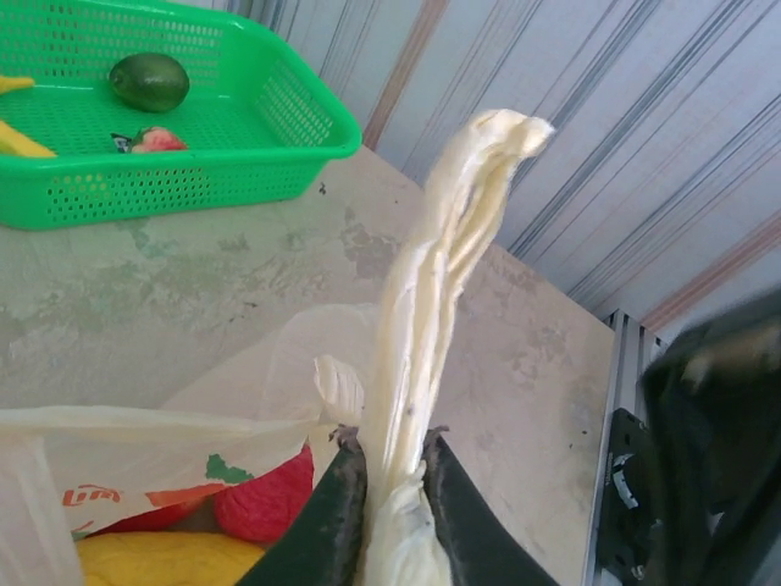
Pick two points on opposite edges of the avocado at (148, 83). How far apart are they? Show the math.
True size ≈ 6.0 cm
Opposite edges: (148, 53), (148, 111)
Size in the image = 111 - 53 = 58 px
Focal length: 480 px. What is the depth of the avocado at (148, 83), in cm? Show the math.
Depth = focal length * true size / size in the image = 480 * 6.0 / 58 = 49.7 cm
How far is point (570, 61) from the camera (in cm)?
59.9
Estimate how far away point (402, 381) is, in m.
0.09
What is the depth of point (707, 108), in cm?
56.0
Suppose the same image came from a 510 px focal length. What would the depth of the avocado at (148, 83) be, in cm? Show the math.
Depth = focal length * true size / size in the image = 510 * 6.0 / 58 = 52.8 cm
